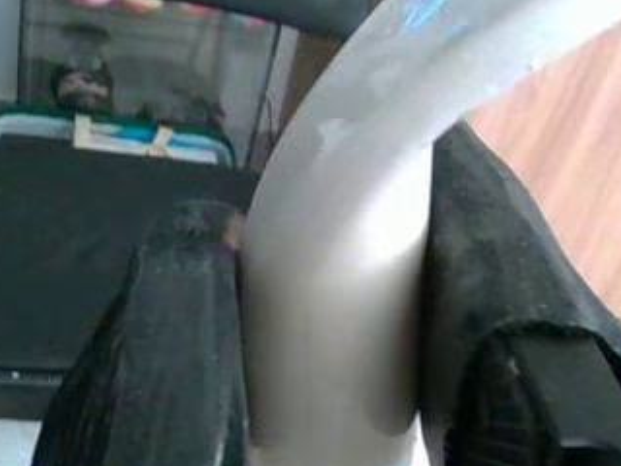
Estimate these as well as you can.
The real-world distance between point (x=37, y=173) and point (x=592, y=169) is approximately 0.791 m.
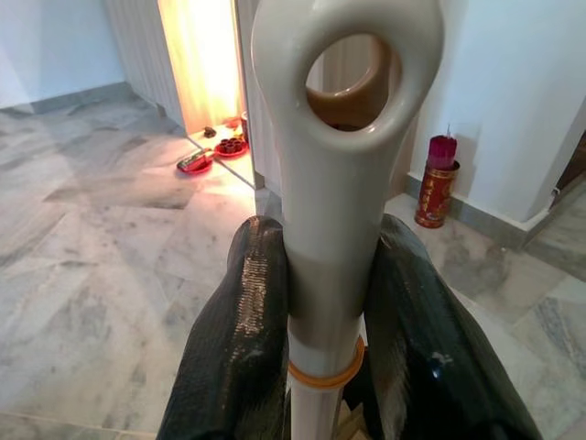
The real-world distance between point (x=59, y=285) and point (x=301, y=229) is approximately 1.241 m.
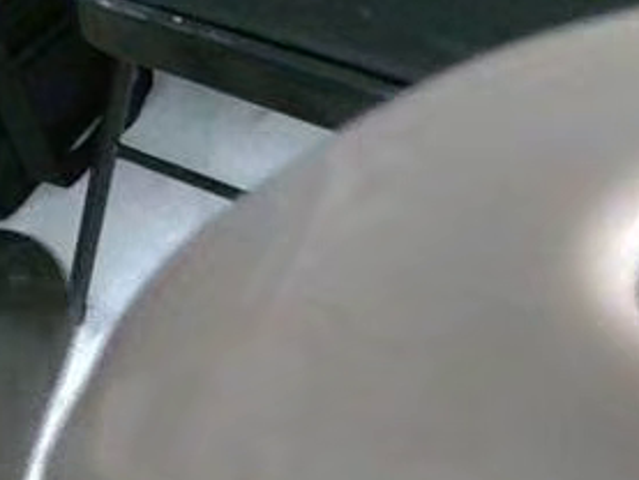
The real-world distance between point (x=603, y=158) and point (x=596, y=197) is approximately 0.004 m.
